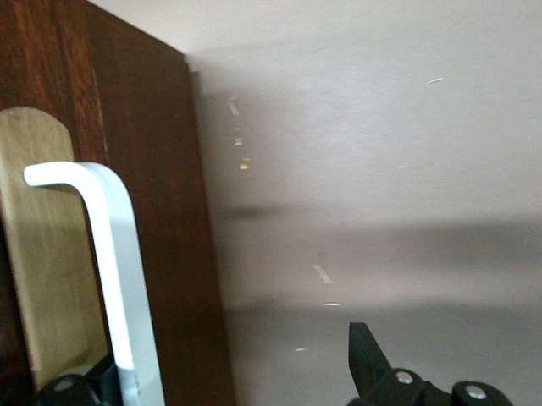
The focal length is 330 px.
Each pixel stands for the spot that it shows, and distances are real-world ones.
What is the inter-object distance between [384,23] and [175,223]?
0.608ft

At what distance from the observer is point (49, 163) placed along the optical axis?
12.0 centimetres

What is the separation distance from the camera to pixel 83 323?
0.134 m

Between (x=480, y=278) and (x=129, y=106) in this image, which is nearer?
(x=129, y=106)

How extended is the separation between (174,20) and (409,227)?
0.236 metres

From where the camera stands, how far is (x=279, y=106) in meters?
0.237

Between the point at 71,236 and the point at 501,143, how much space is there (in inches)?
9.23

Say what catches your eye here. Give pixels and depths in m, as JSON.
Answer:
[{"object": "handle", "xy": [118, 271], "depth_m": 0.114}]

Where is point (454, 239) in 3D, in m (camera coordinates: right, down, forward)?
(0.117, 0.022, 0.212)

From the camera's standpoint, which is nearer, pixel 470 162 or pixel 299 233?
pixel 470 162

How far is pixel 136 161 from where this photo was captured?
0.183 m

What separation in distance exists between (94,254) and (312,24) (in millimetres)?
196

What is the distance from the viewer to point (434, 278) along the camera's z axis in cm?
21.9

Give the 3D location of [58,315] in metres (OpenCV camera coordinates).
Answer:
(-0.083, 0.042, 0.125)

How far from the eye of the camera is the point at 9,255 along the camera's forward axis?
0.115 metres

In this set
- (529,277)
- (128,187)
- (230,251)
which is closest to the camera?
(128,187)

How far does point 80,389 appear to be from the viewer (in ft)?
0.332

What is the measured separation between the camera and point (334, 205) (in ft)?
0.768
